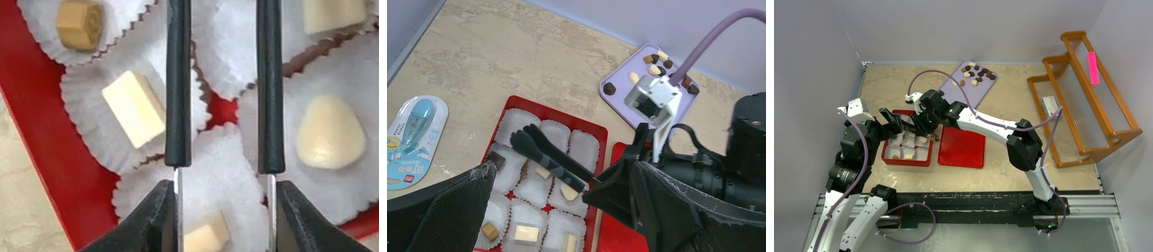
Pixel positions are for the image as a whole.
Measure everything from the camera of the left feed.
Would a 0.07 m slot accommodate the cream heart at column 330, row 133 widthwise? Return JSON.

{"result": true}

